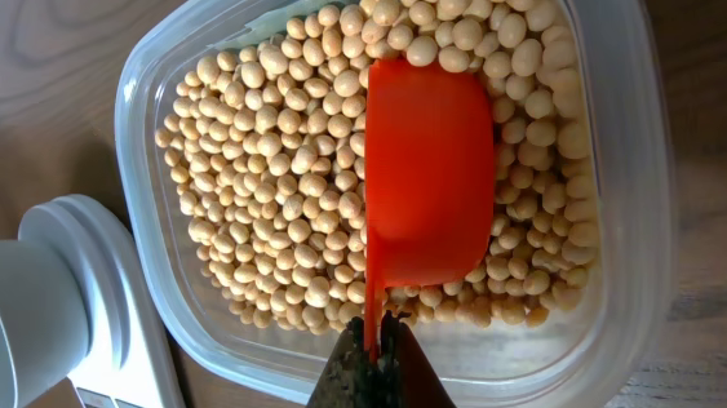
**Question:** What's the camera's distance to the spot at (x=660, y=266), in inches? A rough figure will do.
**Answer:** Around 3 inches.

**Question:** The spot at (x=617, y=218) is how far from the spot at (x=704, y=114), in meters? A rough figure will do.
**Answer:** roughly 0.08 meters

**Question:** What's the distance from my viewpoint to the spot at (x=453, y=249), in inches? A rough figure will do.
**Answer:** It's roughly 4 inches from the lens.

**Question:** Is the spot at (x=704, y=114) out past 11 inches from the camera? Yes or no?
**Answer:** No.

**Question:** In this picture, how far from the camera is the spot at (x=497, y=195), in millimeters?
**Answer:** Maybe 111 millimeters.

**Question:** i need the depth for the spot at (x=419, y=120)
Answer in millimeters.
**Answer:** That's 100 millimeters.

